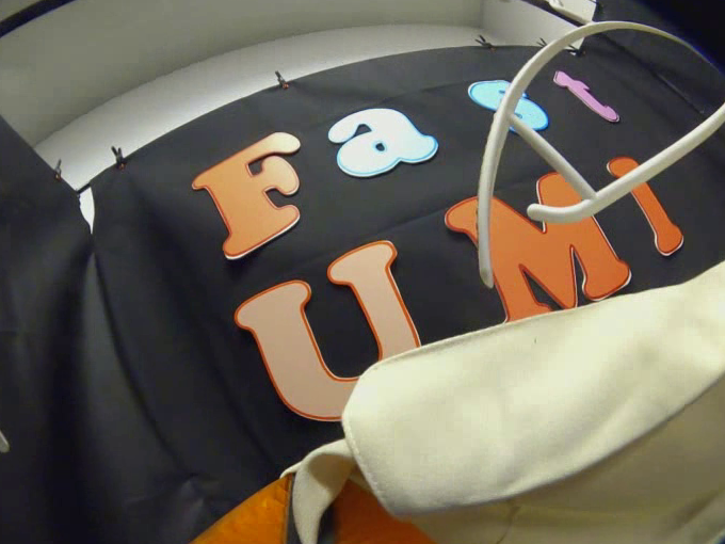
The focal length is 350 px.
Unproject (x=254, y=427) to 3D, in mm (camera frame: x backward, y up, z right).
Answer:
(-549, -326, -195)

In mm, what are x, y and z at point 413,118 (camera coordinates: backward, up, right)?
(-739, 417, 133)

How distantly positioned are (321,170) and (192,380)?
573 mm

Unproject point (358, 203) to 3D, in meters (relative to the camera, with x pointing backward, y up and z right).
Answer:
(-0.689, 0.161, -0.004)

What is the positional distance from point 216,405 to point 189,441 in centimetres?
9.8

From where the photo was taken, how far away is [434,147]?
70.9 cm

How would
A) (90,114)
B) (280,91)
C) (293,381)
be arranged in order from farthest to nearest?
(90,114) → (280,91) → (293,381)

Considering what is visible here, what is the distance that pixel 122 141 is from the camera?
3.511ft

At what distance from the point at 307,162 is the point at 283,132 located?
0.457ft

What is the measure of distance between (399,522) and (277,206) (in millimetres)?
691

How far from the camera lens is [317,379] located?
557 mm

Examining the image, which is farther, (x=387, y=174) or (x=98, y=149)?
(x=98, y=149)

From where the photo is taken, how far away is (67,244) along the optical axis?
59.6 cm

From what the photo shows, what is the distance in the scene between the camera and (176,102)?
1.163 m

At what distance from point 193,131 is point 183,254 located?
46.4cm

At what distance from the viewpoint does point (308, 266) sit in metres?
0.637

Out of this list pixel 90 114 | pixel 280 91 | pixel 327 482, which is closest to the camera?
pixel 327 482

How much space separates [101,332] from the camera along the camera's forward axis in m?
0.559

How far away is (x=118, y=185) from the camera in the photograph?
0.766m

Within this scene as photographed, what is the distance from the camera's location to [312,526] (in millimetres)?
77

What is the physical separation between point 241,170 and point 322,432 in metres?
0.672

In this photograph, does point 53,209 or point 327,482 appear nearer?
point 327,482

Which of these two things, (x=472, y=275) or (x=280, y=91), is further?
(x=280, y=91)
